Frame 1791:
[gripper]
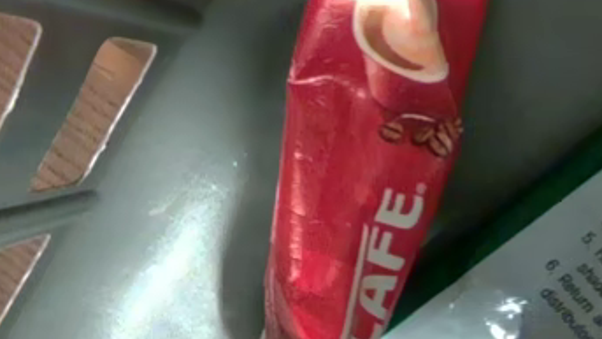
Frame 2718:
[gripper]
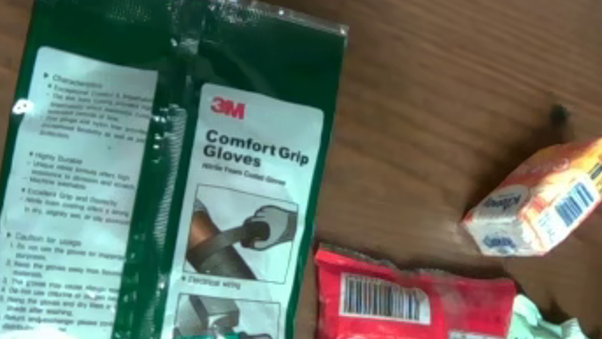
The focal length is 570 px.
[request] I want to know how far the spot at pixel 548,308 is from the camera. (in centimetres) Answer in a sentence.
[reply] It's about 32.6 centimetres away.
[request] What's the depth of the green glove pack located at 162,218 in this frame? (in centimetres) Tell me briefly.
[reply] Depth: 25.2 centimetres.
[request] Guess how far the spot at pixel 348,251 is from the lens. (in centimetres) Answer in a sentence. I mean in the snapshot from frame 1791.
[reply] That's 8.1 centimetres.
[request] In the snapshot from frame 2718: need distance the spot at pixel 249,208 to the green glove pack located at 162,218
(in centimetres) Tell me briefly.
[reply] Approximately 3.9 centimetres.
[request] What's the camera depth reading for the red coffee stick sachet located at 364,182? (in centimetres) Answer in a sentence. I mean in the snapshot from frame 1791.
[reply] The camera is 8.0 centimetres from the red coffee stick sachet located at 364,182.
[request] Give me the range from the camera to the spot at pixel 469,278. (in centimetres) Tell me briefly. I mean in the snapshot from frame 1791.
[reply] 9.3 centimetres or so.
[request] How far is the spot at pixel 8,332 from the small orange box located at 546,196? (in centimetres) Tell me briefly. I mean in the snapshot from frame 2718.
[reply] roughly 24.5 centimetres
